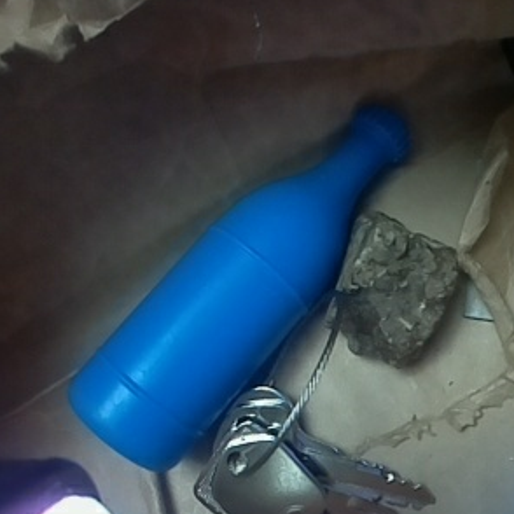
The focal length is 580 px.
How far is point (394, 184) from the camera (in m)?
0.164
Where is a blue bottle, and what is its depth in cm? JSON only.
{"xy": [212, 324], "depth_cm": 13.5}
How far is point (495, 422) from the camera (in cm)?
14.6
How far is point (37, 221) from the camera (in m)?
0.148
